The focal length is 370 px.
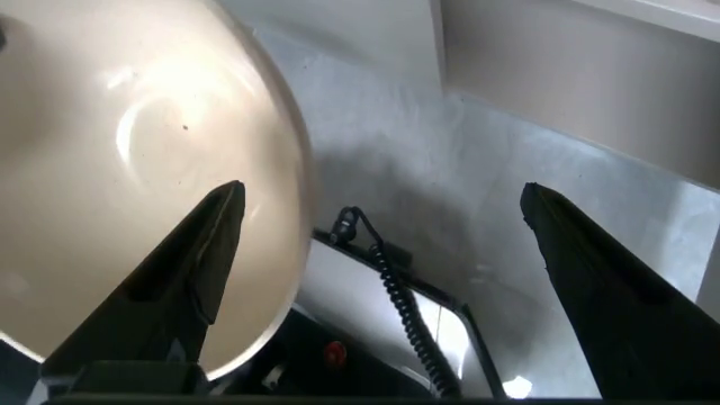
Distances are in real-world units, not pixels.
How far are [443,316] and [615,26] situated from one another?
0.416m

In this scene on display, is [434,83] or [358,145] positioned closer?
[434,83]

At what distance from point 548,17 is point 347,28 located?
0.883ft

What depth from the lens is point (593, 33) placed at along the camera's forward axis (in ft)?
1.506

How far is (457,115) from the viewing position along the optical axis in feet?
2.082

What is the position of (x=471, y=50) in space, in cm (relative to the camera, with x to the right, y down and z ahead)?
(15.7, -20.8, 50.1)

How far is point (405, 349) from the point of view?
43.5 cm

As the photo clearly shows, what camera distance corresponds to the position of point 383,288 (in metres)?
0.431

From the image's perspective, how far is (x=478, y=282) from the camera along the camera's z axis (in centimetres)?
62.5

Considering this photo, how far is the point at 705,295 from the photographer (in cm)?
43.5

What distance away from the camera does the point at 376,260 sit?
43.4 cm

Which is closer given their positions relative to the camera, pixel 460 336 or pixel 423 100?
pixel 460 336

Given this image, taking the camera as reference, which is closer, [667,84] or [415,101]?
[667,84]

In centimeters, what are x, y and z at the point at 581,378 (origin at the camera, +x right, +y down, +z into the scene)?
(35.7, 28.2, 58.1)

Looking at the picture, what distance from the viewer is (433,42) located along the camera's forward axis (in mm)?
347

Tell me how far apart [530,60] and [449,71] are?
10.4cm

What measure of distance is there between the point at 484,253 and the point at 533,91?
0.272 meters

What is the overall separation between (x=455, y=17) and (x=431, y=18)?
0.240 metres

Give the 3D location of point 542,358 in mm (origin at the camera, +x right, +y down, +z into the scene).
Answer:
(303, 255, 595)

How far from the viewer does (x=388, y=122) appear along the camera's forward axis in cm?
66.9

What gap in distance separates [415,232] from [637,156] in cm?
33.7
